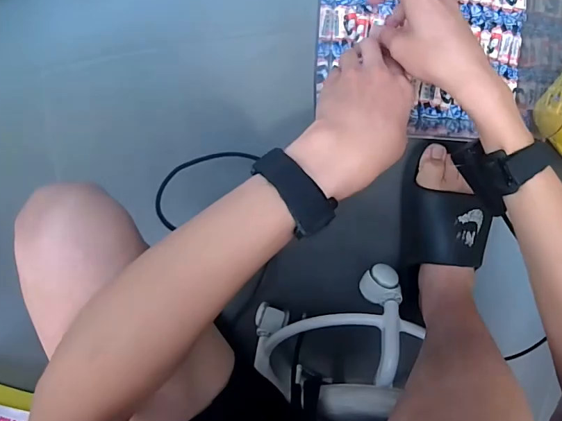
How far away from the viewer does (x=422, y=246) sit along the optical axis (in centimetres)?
49.3

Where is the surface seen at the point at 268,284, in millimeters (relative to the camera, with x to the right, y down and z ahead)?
(-20, 105, 605)

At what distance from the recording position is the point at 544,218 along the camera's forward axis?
27.0 cm

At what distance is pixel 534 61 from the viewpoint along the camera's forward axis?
421 millimetres

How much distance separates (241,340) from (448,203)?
0.37 metres

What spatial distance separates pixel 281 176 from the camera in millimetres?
276

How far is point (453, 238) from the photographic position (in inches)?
18.42

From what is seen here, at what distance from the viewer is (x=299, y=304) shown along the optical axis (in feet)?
1.94

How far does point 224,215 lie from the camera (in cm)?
26.6

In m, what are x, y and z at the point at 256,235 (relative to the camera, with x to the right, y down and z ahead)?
(-0.015, 0.015, 0.260)

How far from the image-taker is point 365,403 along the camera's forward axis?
17.19 inches

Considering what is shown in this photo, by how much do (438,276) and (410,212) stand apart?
9.2cm

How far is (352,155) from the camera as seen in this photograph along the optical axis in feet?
0.91

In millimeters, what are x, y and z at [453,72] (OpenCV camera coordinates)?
(128, -107, 295)
